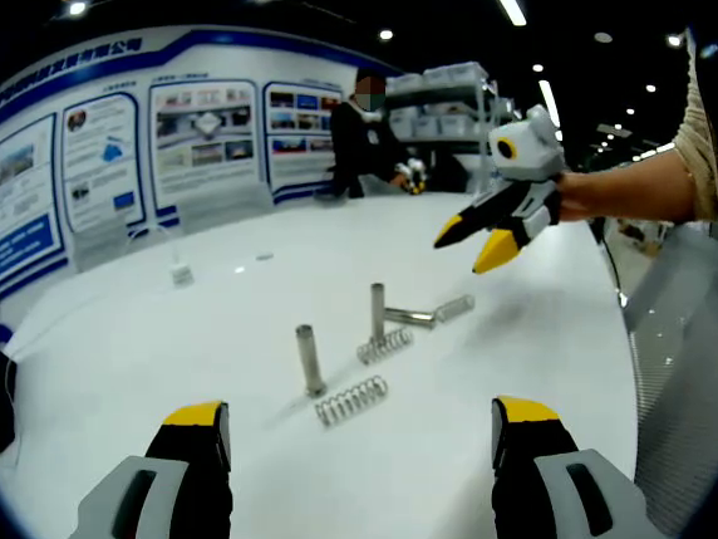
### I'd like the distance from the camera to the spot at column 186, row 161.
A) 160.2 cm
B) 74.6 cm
A)

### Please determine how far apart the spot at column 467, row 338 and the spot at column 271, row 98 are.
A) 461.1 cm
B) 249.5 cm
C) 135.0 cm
B)

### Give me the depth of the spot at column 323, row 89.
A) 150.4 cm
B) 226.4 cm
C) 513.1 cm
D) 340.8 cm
B)

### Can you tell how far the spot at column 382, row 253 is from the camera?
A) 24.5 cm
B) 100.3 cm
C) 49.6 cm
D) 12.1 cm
C)

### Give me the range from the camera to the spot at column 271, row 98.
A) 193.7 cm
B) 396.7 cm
A)

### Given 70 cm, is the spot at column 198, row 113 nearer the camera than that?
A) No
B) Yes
A)

